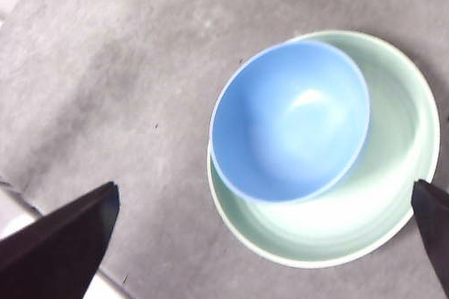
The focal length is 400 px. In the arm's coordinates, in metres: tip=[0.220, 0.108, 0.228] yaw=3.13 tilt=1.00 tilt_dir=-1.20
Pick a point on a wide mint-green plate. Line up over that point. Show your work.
Wide mint-green plate: at (327, 231)
Going straight down, the gripper lands at: (413, 271)
Offset right in the picture: about -0.059 m
Offset up in the picture: about 0.032 m
Picture right, in the arm's axes = (cos(yaw), sin(yaw)) = (cos(3.13), sin(3.13)) = (-1.000, 0.012)
Picture up, in the arm's axes = (-sin(yaw), cos(yaw)) = (-0.012, -1.000)
Move = offset right * picture right + offset up * picture up = -0.059 * (-1.000, 0.012) + 0.032 * (-0.012, -1.000) = (0.059, -0.033) m
Goal = tip + move = (0.220, 0.108) + (0.059, -0.033) = (0.279, 0.075) m
Length of the move = sqrt(0.059^2 + (-0.033)^2) = 0.068 m
Lined up before the move (within 0.02 m)? 0.068 >= 0.02, so no
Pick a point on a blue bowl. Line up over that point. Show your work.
Blue bowl: at (292, 111)
Going straight down, the gripper lands at: (413, 271)
Offset right in the picture: about -0.082 m
Offset up in the picture: about 0.140 m
Picture right, in the arm's axes = (cos(yaw), sin(yaw)) = (cos(3.13), sin(3.13)) = (-1.000, 0.012)
Picture up, in the arm's axes = (-sin(yaw), cos(yaw)) = (-0.012, -1.000)
Move = offset right * picture right + offset up * picture up = -0.082 * (-1.000, 0.012) + 0.140 * (-0.012, -1.000) = (0.080, -0.141) m
Goal = tip + move = (0.220, 0.108) + (0.080, -0.141) = (0.300, -0.033) m
Length of the move = sqrt(0.080^2 + (-0.141)^2) = 0.162 m
Lined up before the move (within 0.02 m)? 0.162 >= 0.02, so no
